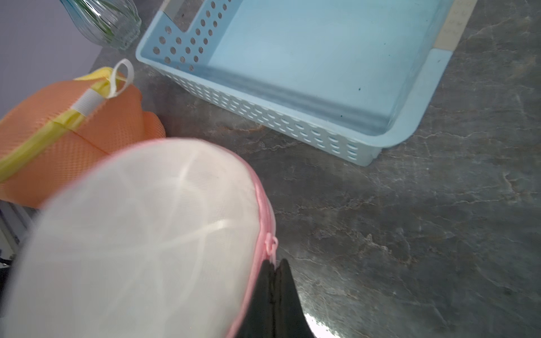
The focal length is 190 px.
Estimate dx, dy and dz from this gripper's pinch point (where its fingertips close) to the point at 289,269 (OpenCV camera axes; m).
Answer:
(0.007, -0.006, -0.008)

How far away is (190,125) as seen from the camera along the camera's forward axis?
0.931 feet

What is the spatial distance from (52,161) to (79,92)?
6.3cm

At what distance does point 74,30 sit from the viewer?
17.72 inches

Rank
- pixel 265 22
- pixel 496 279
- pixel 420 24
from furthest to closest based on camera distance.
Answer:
pixel 265 22
pixel 420 24
pixel 496 279

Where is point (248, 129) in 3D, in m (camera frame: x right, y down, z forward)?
(-0.030, -0.042, 0.244)

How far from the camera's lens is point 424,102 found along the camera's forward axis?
107 millimetres

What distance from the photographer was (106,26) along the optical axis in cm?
38.2

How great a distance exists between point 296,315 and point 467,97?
0.224m

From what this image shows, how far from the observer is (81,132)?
175mm

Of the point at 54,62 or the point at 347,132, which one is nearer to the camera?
the point at 347,132

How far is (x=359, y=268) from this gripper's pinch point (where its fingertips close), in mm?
111

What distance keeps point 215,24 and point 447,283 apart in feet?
1.266

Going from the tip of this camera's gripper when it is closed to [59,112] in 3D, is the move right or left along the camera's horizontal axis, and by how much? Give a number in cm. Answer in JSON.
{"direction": "left", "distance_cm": 18.5}

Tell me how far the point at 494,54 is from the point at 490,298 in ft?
0.627

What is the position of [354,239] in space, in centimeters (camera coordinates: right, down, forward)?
(7.6, 6.4, 17.4)

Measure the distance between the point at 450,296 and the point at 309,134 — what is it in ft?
0.517

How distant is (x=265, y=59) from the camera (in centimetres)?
26.1

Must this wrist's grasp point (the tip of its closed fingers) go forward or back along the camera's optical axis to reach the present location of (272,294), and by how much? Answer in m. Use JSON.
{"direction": "back", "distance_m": 0.020}

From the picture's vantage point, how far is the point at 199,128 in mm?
275

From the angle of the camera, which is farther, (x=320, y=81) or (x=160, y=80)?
(x=160, y=80)

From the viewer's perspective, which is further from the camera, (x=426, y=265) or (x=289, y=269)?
(x=426, y=265)

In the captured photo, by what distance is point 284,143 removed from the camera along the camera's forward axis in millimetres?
223

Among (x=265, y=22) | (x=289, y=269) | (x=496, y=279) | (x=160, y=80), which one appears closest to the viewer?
(x=289, y=269)

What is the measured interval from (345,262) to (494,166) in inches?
5.55

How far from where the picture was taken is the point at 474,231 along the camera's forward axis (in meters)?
0.148

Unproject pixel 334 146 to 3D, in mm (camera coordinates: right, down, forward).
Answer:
(54, -14, 164)
